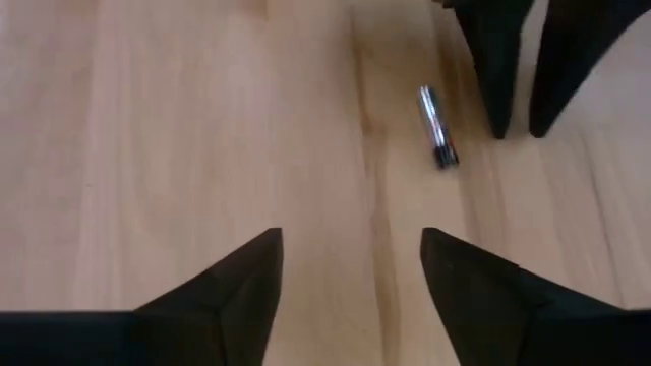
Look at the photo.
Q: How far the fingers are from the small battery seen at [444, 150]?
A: 9.5cm.
